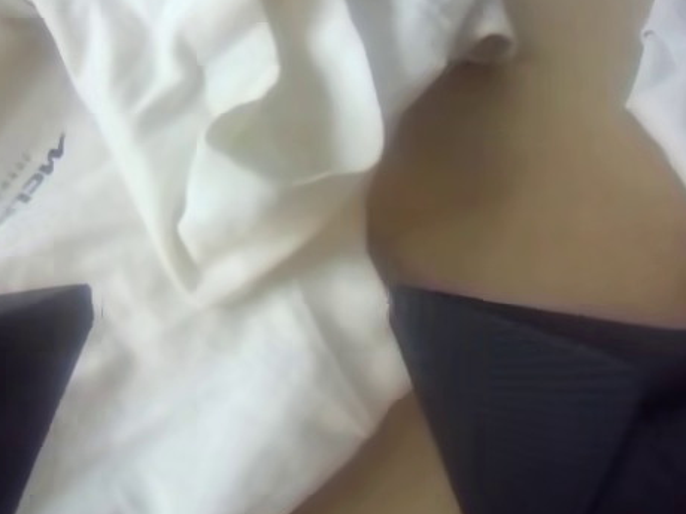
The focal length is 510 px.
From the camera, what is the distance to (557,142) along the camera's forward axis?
0.751 ft

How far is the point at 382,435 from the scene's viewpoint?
177 millimetres

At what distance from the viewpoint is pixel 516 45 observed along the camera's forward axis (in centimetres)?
23.8

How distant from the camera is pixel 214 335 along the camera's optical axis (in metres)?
0.167

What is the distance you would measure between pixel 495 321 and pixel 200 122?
4.80 inches

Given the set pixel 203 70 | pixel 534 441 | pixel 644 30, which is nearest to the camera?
pixel 534 441

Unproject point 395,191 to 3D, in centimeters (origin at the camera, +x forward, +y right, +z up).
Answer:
(20.6, 2.2, 2.6)

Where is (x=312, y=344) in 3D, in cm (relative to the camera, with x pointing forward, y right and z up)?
(16.4, -0.9, -2.8)

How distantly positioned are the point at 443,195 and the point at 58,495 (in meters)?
0.183

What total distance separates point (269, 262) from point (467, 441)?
0.301ft

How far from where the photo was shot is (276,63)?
15.9cm

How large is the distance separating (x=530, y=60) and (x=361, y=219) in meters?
0.136

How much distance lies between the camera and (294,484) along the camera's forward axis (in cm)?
14.8

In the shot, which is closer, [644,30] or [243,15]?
[243,15]

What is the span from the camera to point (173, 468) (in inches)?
5.87

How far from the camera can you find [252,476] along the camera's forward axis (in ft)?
0.475

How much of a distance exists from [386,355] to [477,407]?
8.3 cm

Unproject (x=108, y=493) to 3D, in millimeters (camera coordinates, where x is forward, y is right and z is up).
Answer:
(143, -71, -81)

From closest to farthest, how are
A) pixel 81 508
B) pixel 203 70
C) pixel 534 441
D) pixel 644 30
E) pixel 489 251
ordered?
pixel 534 441 → pixel 81 508 → pixel 203 70 → pixel 489 251 → pixel 644 30

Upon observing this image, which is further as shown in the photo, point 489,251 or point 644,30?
point 644,30

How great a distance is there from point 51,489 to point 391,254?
0.492 ft

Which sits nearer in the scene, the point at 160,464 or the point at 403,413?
the point at 160,464

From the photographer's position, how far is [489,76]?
0.766 ft
